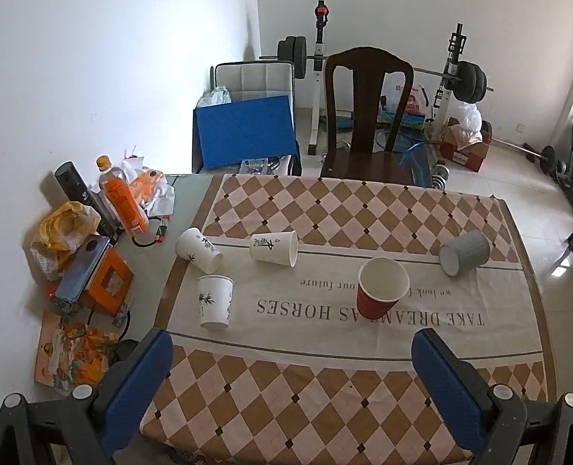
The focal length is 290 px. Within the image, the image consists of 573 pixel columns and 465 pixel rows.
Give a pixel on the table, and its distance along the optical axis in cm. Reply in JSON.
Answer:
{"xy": [289, 402], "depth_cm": 44.1}

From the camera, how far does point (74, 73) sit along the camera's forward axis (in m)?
0.482

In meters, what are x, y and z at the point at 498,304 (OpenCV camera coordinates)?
(0.492, 0.162, 0.526)

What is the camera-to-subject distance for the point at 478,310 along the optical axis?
1.722 feet

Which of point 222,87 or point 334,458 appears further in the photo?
point 222,87

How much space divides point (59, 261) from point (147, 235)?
251 mm

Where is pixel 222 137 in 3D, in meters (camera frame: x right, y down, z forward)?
(-0.294, -0.439, 1.267)

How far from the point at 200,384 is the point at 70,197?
498 millimetres

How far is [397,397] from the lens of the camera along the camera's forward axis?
43.1 centimetres

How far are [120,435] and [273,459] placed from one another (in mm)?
442

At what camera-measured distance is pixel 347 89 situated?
2252 mm

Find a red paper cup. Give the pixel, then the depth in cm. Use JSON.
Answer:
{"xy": [381, 289], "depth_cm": 49.7}

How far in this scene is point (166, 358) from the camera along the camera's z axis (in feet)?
0.337

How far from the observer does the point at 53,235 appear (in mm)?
470

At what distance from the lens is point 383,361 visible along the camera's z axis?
18.87 inches

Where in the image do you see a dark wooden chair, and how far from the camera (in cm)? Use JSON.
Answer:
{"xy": [367, 114], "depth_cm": 130.2}

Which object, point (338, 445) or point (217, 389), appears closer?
point (338, 445)

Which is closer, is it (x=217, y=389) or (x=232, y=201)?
(x=217, y=389)

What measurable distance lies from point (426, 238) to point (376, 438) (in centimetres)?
47.5

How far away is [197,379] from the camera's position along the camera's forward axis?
46.9 cm

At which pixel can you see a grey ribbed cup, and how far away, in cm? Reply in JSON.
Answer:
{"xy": [464, 252], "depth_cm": 53.3}
